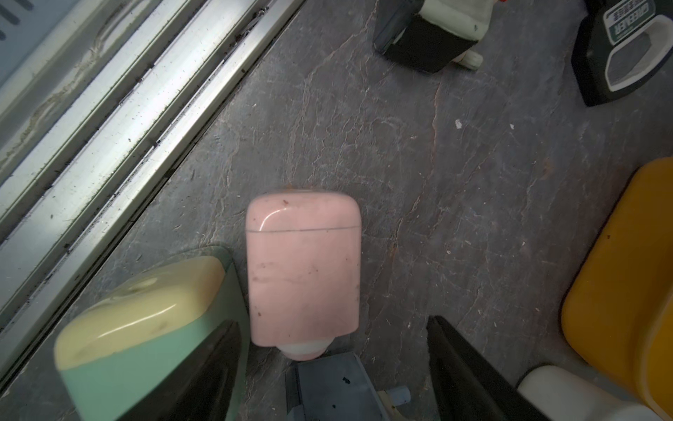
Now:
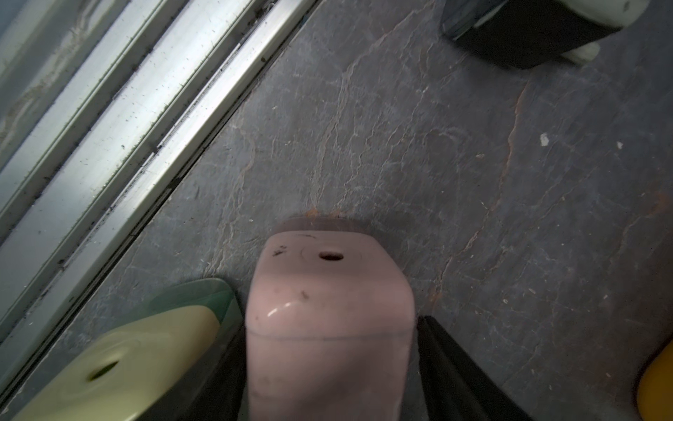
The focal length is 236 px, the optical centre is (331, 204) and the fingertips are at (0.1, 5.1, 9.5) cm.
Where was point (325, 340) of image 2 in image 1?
[301, 231]
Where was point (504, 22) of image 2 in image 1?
[410, 40]
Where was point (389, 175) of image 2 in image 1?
[347, 154]
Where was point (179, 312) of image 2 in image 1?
[192, 260]
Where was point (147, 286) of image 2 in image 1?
[148, 258]
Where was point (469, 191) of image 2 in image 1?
[409, 164]
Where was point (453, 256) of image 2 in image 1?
[403, 217]
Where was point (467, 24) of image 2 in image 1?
[388, 42]
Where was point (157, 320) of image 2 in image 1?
[174, 266]
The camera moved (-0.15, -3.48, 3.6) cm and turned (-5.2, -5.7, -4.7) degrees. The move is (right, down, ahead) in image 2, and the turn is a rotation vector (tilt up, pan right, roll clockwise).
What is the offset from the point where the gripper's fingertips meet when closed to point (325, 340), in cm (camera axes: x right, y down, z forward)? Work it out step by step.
Match in image 1: (301, 231)
Lens distortion: small
Corrected for the turn = (301, 231) rotated by (5.2, 5.7, 4.7) degrees = (324, 208)
Parallax in y = 208 − 340 = -132 px
Pixels from centre = 208 − 204 = 4 px
Depth = (focal length × move down − pixels from centre × move ahead) / parallax = (236 × (-3.48) − 4 × 3.6) / (-132) = (-821.28 − 14.4) / (-132) = -835.68 / (-132) = 6.3 cm
Right of the camera ≈ -0.2 cm
Down from the camera ≈ 3.4 cm
Offset = (right, down, depth) − fingertips = (-0.2, 3.4, 6.3) − (0.1, 5.1, 9.5) = (-0.3, -1.7, -3.2) cm
If I closed now, would that point be between the fingertips? no
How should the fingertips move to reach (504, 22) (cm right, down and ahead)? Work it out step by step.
Match in image 1: (410, 40)
Lens distortion: small
Corrected for the turn = (410, 40) rotated by (5.2, 5.7, 4.7) degrees = (460, 7)
Parallax in x = 460 − 504 = -44 px
Pixels from centre = 460 − 331 = 129 px
Depth = (focal length × move right − pixels from centre × move ahead) / parallax = (236 × (-0.15) − 129 × 3.6) / (-44) = (-35.4 − 464.4) / (-44) = -499.8 / (-44) = 11.4 cm
Right of the camera ≈ 8.5 cm
Down from the camera ≈ -8.2 cm
Offset = (right, down, depth) − fingertips = (8.5, -8.2, 11.4) − (0.1, 5.1, 9.5) = (8.4, -13.3, 1.9) cm
If I closed now, would that point be between the fingertips? no
